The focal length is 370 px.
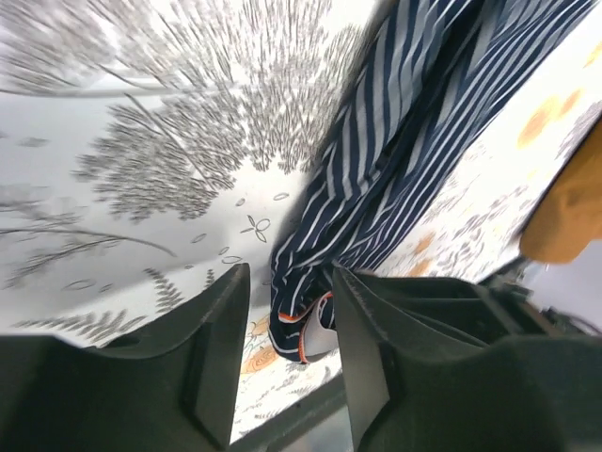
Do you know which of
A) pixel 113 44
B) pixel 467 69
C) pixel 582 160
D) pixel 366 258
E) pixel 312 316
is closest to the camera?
pixel 113 44

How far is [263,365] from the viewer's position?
25.0cm

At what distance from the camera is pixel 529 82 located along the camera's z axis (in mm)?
220

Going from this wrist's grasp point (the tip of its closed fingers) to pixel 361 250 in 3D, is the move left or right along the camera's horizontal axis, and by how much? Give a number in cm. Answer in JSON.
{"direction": "right", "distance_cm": 3.7}

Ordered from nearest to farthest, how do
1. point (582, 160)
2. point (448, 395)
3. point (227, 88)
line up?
point (448, 395)
point (227, 88)
point (582, 160)

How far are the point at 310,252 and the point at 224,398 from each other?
0.294 feet

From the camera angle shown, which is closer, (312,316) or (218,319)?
(218,319)

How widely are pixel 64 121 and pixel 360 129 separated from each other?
9.7cm

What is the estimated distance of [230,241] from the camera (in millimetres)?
155

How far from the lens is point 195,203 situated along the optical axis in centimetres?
13.3

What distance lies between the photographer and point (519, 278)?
0.570 metres

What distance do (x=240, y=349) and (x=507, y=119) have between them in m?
0.220

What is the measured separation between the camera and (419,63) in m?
0.135

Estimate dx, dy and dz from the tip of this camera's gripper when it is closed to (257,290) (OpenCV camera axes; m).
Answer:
(-0.017, 0.013, 0.040)

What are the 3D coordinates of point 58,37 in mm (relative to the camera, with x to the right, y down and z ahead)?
(-53, -43, 82)

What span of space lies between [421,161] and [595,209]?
0.336 m

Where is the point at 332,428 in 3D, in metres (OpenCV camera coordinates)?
(0.054, 0.274, 0.503)

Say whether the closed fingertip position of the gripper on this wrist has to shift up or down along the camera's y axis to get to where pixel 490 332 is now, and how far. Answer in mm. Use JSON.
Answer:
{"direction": "down", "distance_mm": 31}

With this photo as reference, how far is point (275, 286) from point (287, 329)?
0.021 meters

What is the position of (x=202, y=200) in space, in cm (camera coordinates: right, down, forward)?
(-3.3, -1.1, 13.4)

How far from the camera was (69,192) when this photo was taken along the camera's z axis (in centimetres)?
10.4

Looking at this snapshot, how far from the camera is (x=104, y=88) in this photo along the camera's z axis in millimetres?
93

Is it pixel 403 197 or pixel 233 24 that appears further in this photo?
pixel 403 197

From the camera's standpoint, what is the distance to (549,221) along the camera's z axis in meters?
0.394

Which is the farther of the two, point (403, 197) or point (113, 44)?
point (403, 197)

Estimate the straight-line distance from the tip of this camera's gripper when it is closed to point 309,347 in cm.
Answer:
4.9
